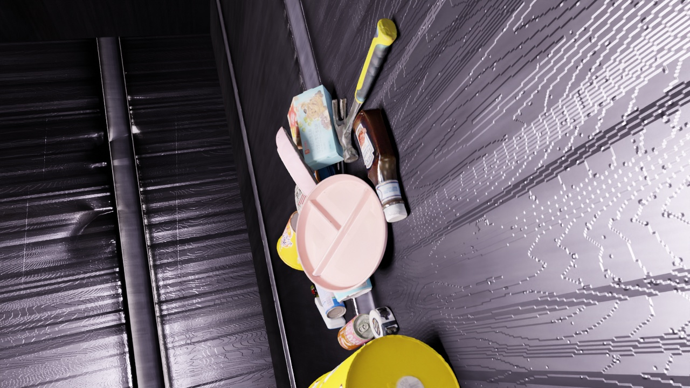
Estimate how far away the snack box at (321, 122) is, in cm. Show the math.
Edges: (309, 89), (325, 166)
Actual size: about 17.1 cm
Size in pixels = sqrt((325 - 309)^2 + (166 - 89)^2) = 79 px
Focal length: about 490 px
Distance = focal length * actual size / size in pixels = 490 * 17.1 / 79 = 106.1 cm
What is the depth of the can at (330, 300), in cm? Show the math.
Edges: (317, 285), (335, 318)
Actual size: about 9.9 cm
Size in pixels = sqrt((335 - 317)^2 + (318 - 285)^2) = 38 px
Distance = focal length * actual size / size in pixels = 490 * 9.9 / 38 = 127.7 cm
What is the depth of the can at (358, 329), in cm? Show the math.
Edges: (338, 341), (369, 323)
Actual size: about 8.1 cm
Size in pixels = sqrt((369 - 338)^2 + (341 - 323)^2) = 36 px
Distance = focal length * actual size / size in pixels = 490 * 8.1 / 36 = 110.2 cm
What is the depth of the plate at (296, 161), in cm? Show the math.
Edges: (276, 133), (311, 191)
Actual size: about 14.9 cm
Size in pixels = sqrt((311 - 276)^2 + (191 - 133)^2) = 68 px
Distance = focal length * actual size / size in pixels = 490 * 14.9 / 68 = 107.4 cm
